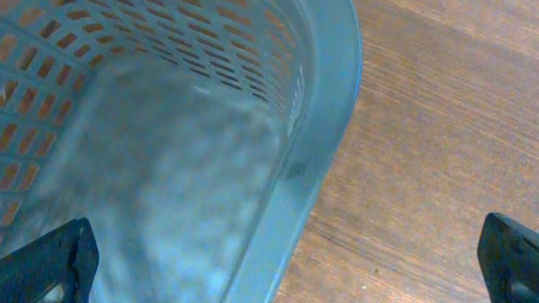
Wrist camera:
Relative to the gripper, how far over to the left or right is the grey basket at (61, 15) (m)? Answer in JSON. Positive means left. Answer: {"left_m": 0.204}
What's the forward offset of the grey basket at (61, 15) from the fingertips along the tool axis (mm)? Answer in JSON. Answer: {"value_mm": 272}
